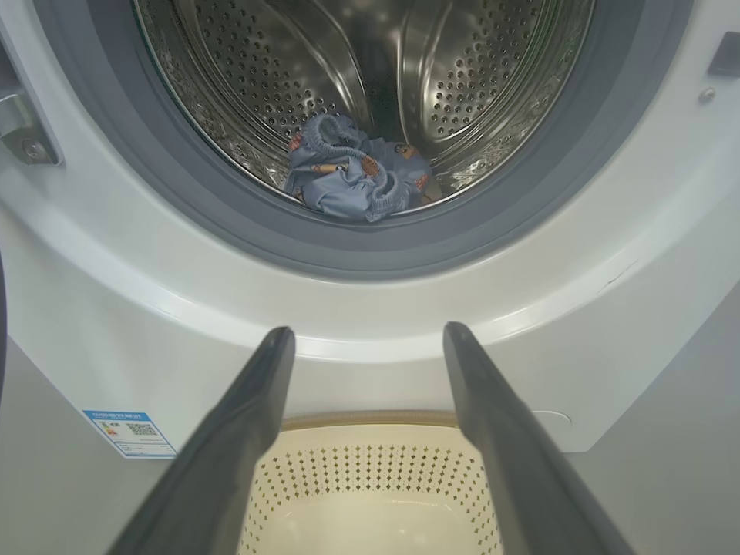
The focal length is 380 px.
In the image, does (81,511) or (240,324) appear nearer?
(240,324)

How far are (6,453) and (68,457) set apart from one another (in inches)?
2.88

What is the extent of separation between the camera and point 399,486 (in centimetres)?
35.6

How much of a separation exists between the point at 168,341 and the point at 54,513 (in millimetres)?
285

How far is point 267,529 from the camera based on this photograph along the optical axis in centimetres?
35.7

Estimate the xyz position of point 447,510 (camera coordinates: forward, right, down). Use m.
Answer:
(0.360, 0.074, 0.223)

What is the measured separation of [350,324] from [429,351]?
6.2cm

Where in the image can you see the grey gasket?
(193, 193)

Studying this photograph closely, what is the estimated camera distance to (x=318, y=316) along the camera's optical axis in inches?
10.83

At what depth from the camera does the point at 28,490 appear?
39.2 centimetres

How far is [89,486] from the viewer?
0.399 meters

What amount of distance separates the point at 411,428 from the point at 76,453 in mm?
389

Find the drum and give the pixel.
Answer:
(364, 62)

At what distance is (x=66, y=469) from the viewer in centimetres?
41.1

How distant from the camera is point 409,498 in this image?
0.365 metres

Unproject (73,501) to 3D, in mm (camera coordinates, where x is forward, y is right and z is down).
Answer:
(388, -307, 233)

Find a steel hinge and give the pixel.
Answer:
(1, 126)

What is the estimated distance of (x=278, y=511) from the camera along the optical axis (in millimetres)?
360
